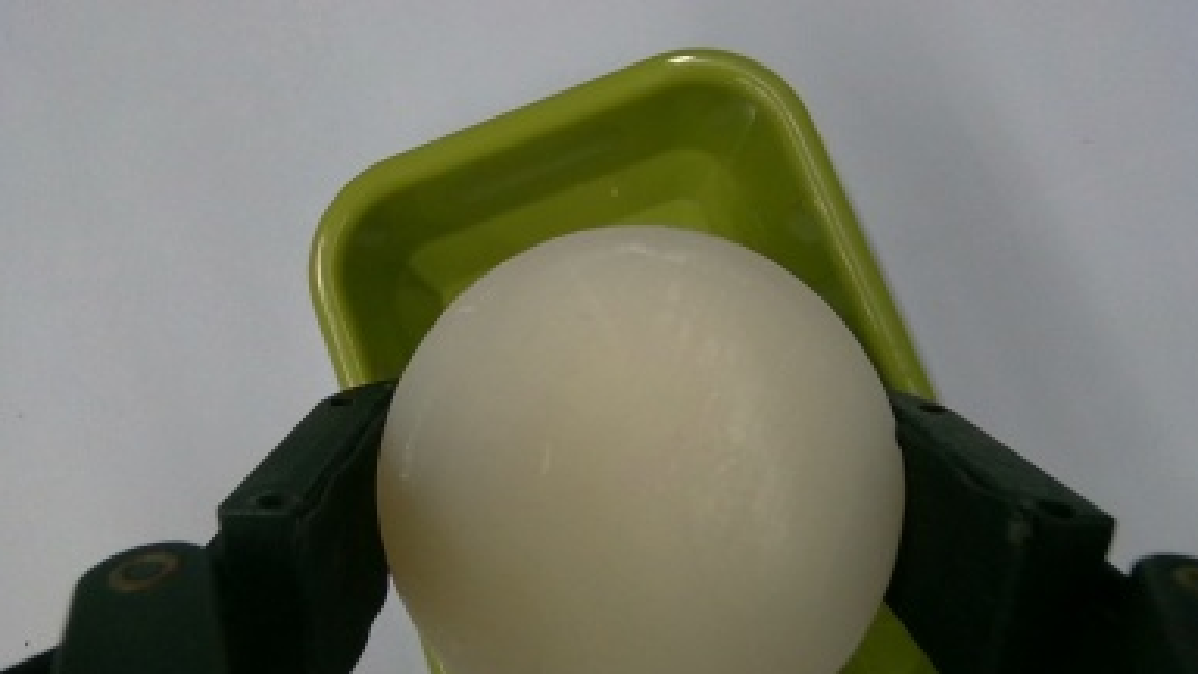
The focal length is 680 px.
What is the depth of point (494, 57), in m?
0.162
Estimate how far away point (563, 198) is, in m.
0.136
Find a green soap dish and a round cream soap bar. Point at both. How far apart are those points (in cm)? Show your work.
Green soap dish: pixel (675, 145), depth: about 13.3 cm
Round cream soap bar: pixel (644, 463), depth: about 7.0 cm
Offset across the image: about 5.6 cm
Depth offset = 13.3 - 7.0 = 6.3 cm
Straight-line distance = sqrt(offset across the image^2 + depth offset^2) = sqrt(5.6^2 + 6.3^2) = 8.4 cm
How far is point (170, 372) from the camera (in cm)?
15.9
